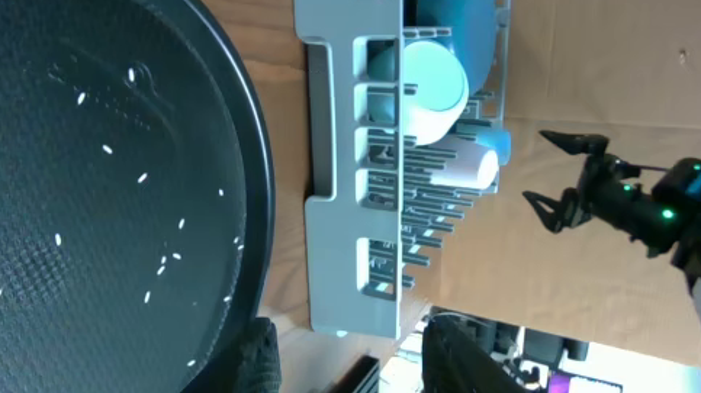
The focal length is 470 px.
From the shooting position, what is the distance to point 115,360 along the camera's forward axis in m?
0.300

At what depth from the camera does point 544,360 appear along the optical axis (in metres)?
2.978

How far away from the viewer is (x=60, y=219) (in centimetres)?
25.3

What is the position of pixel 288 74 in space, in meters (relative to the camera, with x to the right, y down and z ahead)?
(-0.057, -0.111, 0.423)

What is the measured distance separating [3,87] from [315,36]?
9.97 inches

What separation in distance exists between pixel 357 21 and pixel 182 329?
0.923 ft

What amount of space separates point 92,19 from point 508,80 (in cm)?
73.9

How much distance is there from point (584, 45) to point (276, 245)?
2.108 feet

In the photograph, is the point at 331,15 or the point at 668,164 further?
the point at 668,164

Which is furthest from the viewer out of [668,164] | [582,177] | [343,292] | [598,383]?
[598,383]

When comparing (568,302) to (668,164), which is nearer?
(668,164)

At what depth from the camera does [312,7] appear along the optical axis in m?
0.405

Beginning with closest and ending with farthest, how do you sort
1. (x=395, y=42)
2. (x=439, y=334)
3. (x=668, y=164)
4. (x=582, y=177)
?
(x=439, y=334)
(x=395, y=42)
(x=582, y=177)
(x=668, y=164)

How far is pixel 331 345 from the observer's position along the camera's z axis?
58.0 centimetres

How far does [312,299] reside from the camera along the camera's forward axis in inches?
20.21

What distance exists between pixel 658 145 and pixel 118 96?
80.6 centimetres

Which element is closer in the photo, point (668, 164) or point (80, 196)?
point (80, 196)

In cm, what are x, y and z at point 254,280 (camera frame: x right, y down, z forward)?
(-8.0, 7.0, 39.6)

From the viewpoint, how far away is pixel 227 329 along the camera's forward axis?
390 mm

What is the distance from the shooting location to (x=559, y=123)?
82.0 cm

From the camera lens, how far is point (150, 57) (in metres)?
0.285

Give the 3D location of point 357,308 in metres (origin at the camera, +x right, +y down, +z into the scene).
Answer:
(0.007, 0.115, 0.493)

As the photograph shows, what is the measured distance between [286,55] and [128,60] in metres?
0.168
